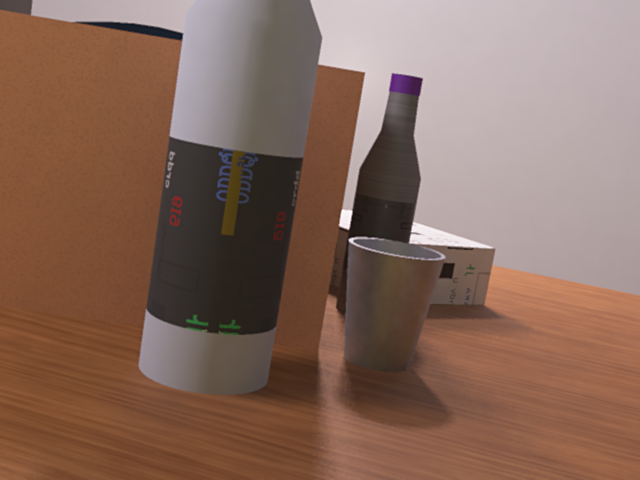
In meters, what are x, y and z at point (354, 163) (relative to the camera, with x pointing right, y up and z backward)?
(0.171, 0.379, -4.152)

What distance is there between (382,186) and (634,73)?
363.7 centimetres

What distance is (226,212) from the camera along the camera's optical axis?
0.51 meters

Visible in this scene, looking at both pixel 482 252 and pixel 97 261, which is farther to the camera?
pixel 482 252

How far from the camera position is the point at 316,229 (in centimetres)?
65.0

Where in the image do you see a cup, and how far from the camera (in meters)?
(387, 301), 0.624 meters

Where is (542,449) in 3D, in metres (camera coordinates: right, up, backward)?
(0.141, -0.133, -0.531)

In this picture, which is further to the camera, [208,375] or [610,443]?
[610,443]

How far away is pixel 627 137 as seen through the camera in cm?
407.2

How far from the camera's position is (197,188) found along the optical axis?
1.683 ft

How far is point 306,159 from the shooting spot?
0.64 m

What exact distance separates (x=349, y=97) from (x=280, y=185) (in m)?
0.14

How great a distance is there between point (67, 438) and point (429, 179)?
12.446 ft

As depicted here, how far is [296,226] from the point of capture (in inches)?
25.55

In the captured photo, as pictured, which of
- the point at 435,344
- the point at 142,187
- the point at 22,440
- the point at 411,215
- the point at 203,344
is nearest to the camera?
the point at 22,440

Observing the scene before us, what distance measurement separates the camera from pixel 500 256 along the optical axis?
4.19 meters

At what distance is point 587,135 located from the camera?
4.08 metres

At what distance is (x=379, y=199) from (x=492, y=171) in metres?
3.45
